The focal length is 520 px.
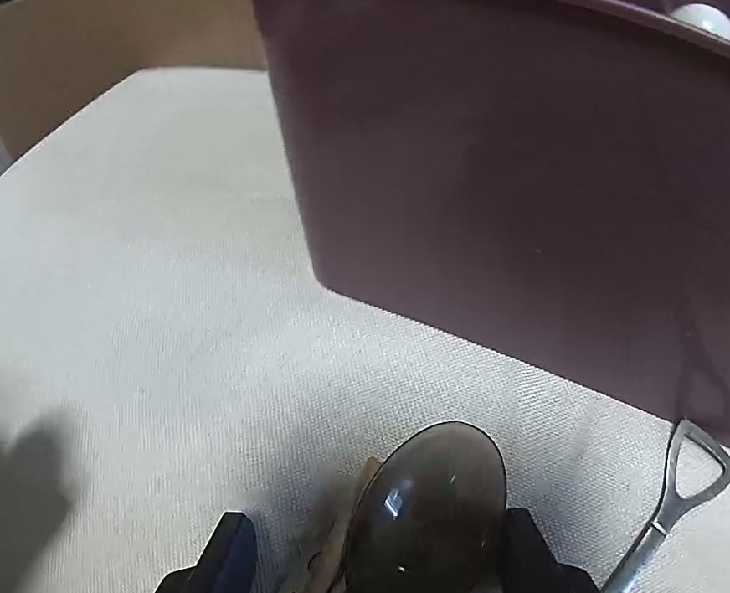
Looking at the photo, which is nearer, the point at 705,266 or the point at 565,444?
the point at 705,266

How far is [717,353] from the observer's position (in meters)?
0.101

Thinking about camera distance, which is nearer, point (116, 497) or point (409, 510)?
point (409, 510)

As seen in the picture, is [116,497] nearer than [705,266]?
No

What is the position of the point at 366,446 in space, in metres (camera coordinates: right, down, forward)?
(0.000, 0.038, 0.127)

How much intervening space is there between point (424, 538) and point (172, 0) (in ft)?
1.065

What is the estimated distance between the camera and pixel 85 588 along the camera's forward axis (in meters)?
0.102

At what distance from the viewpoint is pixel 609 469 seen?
0.118 m

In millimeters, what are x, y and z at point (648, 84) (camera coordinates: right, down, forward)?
(46, -38, 72)

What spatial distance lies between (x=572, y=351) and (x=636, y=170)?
0.058m

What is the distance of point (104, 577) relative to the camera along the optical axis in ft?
0.343

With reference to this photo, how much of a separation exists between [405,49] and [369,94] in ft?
0.048

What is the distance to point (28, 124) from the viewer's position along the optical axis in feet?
1.406

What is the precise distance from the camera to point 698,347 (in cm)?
10.3

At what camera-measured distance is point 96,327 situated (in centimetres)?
16.1

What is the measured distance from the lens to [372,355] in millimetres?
146

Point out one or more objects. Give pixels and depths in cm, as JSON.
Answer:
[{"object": "shovel-shaped metal spoon", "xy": [669, 520], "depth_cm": 10.7}, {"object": "dark translucent spoon", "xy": [426, 520], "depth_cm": 9.7}]
